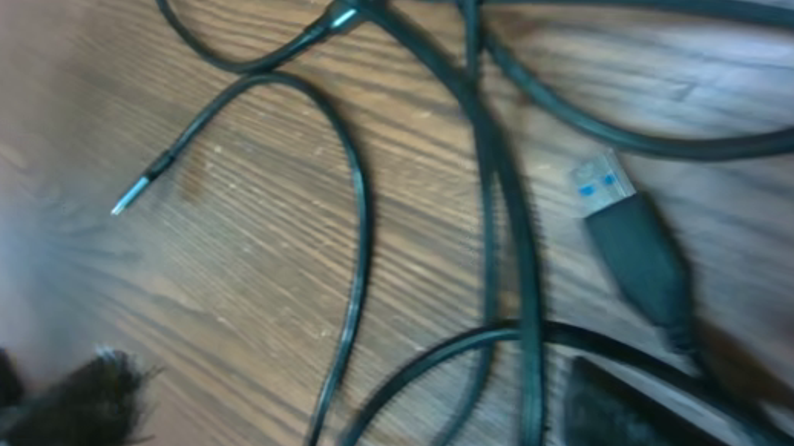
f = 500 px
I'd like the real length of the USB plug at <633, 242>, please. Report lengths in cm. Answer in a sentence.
The longest measurement of the USB plug at <633, 242> is around 4.9 centimeters.
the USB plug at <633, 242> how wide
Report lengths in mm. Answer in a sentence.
A grasp on the USB plug at <633, 242> requires a jaw opening of about 16 millimeters.
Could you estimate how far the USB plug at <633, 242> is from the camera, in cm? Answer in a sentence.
Relative to the camera, the USB plug at <633, 242> sits at a depth of 11.5 centimeters.
